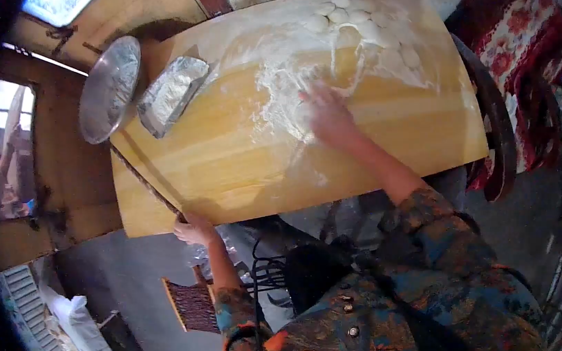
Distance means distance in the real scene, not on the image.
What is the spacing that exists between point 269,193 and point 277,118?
0.565ft

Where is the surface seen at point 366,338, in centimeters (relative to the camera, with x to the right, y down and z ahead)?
(8.9, 18.2, 17.0)

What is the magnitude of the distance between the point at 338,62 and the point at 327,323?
1.752ft

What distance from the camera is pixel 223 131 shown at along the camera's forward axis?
492 mm

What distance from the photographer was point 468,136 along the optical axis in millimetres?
421

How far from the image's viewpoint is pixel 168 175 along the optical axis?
1.708ft

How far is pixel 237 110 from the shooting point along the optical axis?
1.601 feet

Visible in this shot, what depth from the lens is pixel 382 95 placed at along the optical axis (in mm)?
456

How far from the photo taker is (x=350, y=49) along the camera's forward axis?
17.99 inches

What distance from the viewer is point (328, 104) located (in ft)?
1.363

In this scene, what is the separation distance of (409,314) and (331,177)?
334 mm

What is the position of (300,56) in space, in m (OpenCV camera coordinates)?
(0.043, -0.295, 0.470)

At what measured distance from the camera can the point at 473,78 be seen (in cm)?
40.7

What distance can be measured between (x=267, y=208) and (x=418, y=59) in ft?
1.865

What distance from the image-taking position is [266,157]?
48.4 cm

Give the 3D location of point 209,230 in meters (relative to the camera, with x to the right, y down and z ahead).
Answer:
(-0.169, 0.129, 0.469)

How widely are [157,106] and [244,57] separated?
0.884 ft
